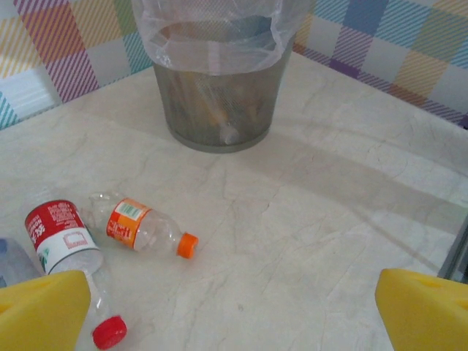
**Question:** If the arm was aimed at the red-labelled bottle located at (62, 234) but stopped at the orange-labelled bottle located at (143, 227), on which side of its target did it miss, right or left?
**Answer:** Right

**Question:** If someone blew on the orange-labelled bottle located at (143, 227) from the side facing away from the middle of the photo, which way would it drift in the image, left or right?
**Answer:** Right

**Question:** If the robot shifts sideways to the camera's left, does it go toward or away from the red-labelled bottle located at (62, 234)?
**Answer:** Toward

